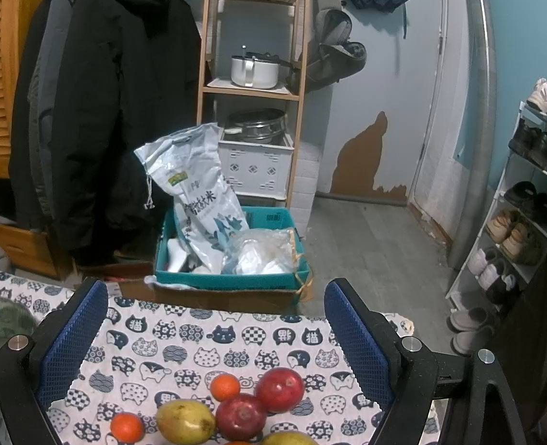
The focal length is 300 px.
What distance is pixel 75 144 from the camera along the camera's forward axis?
1.767 ft

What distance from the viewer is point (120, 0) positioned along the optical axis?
505mm

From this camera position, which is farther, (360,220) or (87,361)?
(360,220)

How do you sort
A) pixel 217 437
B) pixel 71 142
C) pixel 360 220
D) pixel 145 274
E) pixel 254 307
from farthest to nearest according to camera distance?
pixel 360 220 > pixel 145 274 > pixel 254 307 > pixel 71 142 > pixel 217 437

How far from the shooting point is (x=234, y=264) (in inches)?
26.96

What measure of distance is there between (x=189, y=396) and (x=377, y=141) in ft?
5.508

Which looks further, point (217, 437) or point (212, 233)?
point (212, 233)

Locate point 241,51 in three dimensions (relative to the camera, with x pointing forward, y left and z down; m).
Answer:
(0.961, 0.094, -0.623)

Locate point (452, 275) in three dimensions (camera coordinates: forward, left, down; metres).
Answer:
(1.341, -0.951, 0.282)

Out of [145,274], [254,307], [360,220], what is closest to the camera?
[254,307]

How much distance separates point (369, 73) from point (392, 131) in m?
0.382

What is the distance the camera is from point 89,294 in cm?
8.8

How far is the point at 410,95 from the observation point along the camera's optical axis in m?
1.538

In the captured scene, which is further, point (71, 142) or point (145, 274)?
point (145, 274)

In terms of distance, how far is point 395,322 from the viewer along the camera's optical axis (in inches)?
20.74

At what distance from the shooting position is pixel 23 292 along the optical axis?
42.5cm

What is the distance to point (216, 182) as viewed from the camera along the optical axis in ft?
2.484

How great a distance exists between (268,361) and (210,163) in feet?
1.593

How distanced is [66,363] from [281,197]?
2.793 ft

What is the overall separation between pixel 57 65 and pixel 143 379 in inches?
27.43

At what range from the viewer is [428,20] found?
4.221 feet

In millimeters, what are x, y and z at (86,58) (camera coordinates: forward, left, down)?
(498, 409, -373)

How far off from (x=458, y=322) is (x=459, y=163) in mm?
930
